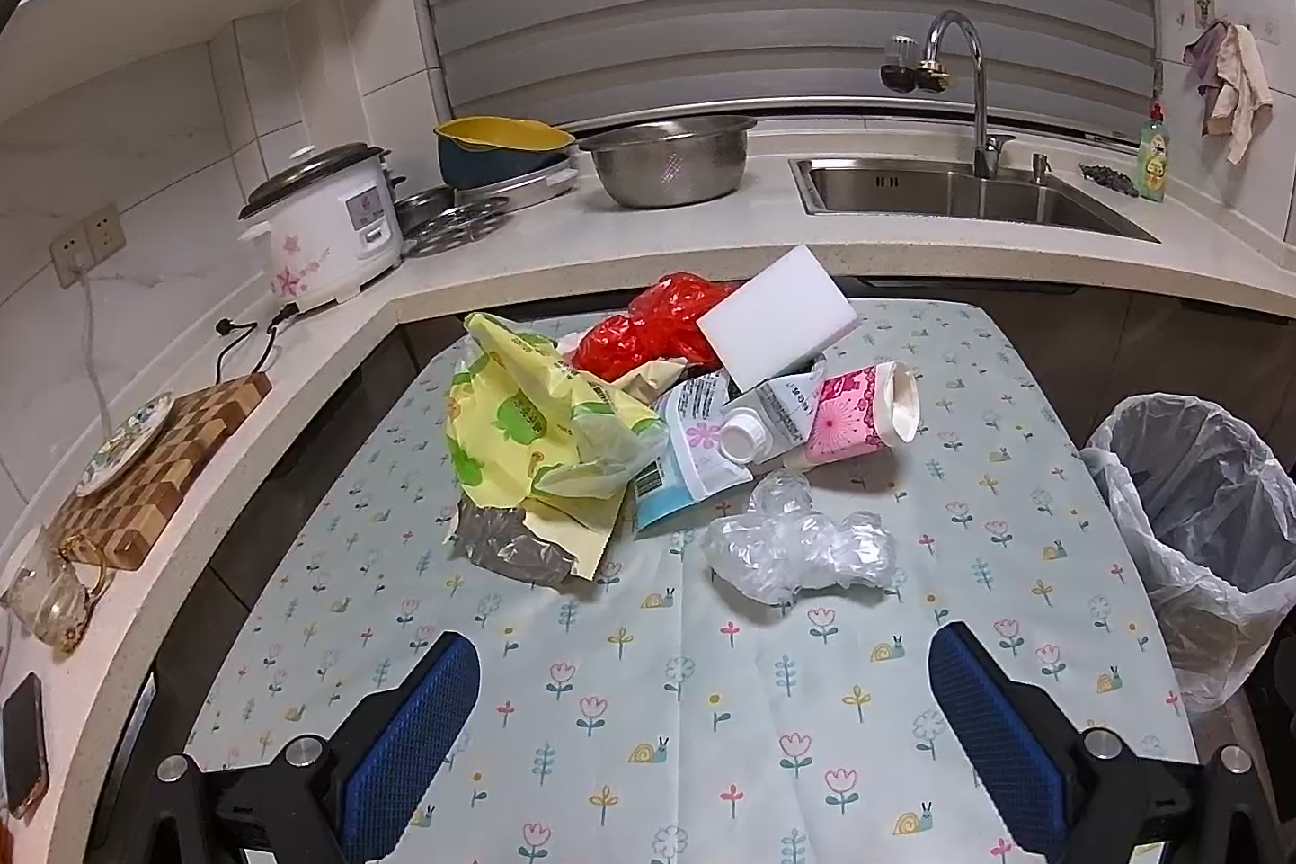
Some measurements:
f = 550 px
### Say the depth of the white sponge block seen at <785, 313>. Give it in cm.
~37.3 centimetres

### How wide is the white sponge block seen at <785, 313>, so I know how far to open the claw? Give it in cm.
~9.8 centimetres

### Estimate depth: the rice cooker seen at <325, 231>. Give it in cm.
~60.3 centimetres

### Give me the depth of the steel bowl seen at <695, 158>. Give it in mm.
~688 millimetres

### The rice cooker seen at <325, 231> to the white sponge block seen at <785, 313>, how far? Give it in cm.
~67.5 centimetres

